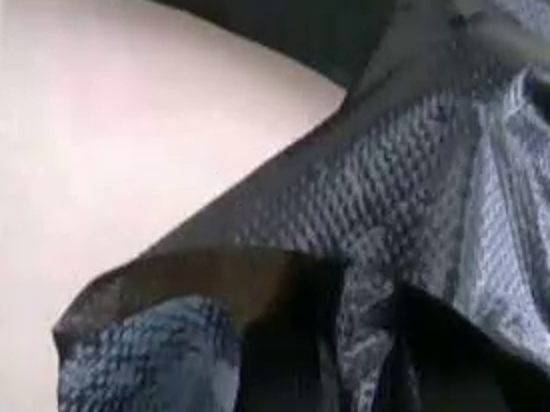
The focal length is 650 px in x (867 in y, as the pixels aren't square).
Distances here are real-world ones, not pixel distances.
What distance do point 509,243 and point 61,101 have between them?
41.3cm

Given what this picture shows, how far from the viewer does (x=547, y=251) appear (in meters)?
0.11

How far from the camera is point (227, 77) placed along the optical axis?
490 mm

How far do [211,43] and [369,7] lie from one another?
11.3 centimetres

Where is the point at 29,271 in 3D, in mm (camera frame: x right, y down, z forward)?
(-201, 41, 533)

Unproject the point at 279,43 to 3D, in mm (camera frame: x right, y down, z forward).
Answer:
(4, -84, 464)

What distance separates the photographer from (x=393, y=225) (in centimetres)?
11.0

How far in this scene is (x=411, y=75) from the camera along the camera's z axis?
0.397ft

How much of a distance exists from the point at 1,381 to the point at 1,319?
6.0 cm

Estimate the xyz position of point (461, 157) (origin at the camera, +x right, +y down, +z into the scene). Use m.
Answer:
(0.032, -0.006, 0.110)

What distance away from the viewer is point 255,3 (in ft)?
1.45

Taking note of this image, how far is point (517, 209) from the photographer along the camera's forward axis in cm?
11.0

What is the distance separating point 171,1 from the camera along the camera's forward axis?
1.411 ft

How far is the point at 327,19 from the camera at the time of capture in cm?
45.6

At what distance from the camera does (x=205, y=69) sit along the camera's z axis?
1.589 feet

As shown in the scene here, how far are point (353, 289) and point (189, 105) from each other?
15.72 inches
